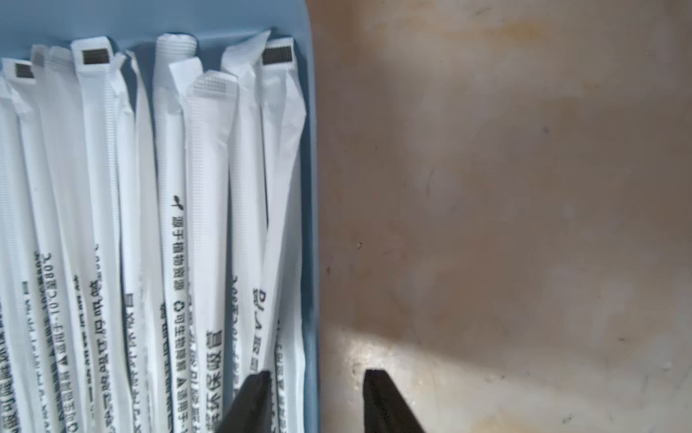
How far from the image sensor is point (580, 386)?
12.6cm

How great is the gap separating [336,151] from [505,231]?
64mm

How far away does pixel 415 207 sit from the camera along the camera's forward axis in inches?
4.81

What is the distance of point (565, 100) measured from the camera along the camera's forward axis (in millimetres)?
115

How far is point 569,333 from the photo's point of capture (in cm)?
12.4

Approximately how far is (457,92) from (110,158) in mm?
132

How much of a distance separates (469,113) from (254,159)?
0.07 m

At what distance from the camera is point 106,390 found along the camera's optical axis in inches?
5.27

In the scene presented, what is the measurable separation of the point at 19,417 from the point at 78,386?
0.131 ft

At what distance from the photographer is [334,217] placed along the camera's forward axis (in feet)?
0.41

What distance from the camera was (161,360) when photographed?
0.13 meters

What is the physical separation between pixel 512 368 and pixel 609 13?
113mm

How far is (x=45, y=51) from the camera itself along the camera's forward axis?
11.6 cm

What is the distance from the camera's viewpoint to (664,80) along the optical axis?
0.11 m

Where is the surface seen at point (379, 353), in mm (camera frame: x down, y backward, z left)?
(49, -130, -12)

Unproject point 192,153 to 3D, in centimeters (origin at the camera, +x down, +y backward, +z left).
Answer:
(-2.2, -11.5, 5.7)

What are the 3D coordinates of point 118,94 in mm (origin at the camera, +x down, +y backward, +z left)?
(-44, -118, 88)

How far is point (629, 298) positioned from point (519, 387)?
46 millimetres
